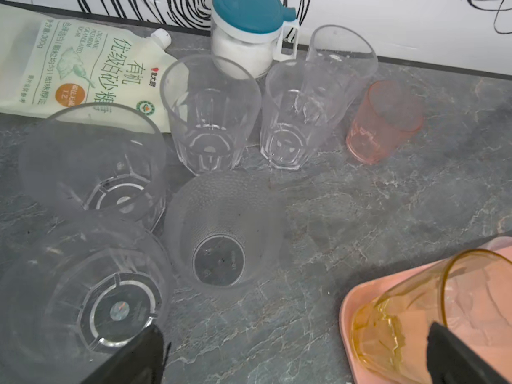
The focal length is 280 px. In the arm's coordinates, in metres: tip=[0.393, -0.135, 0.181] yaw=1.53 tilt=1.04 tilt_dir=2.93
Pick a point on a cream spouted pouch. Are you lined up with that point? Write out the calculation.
Cream spouted pouch: pixel (43, 64)
Spot straight below the gripper: (233, 353)
Gap right in the picture ≈ -0.223 m
Gap up in the picture ≈ 0.241 m
Picture right, in the arm's axes = (cos(yaw), sin(yaw)) = (cos(1.53), sin(1.53)) = (0.041, 0.999)
Picture up, in the arm's axes = (-sin(yaw), cos(yaw)) = (-0.999, 0.041)
Move = gap right · picture right + gap up · picture up = -0.223 · (0.041, 0.999) + 0.241 · (-0.999, 0.041) = (-0.250, -0.213) m
Goal = tip + move = (0.393, -0.135) + (-0.250, -0.213) = (0.143, -0.348) m
Length of the move = √((-0.250)² + (-0.213)²) = 0.328 m
Lined up (within 0.02 m)? 0.328 ≥ 0.02, so no
